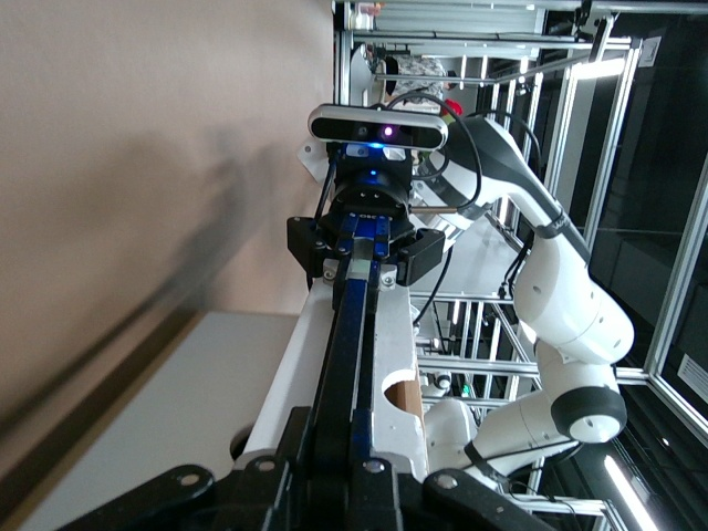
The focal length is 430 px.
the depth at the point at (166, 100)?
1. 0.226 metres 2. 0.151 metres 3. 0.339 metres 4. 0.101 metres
3.
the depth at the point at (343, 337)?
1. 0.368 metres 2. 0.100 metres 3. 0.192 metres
3.
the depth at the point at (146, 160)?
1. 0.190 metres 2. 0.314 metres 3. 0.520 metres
2.
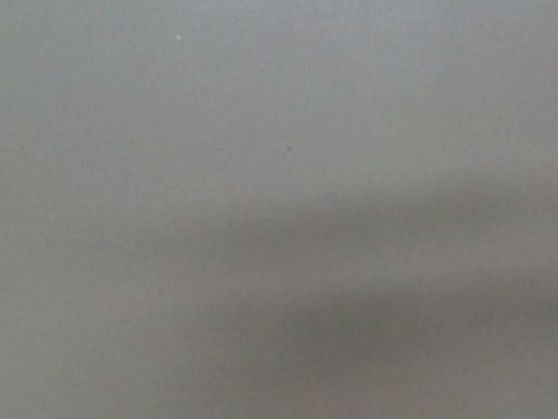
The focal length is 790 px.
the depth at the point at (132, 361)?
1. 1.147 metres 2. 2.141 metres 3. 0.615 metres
3.
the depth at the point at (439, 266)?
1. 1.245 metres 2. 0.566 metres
2.
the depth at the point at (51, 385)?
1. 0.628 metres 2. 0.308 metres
1.
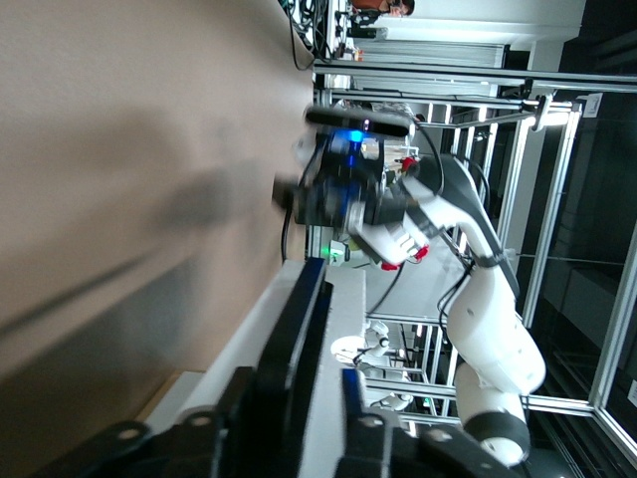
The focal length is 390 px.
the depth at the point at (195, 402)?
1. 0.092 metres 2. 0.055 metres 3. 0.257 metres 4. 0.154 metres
4.
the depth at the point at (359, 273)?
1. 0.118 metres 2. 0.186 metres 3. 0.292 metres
3.
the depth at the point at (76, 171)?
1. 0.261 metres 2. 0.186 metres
1.
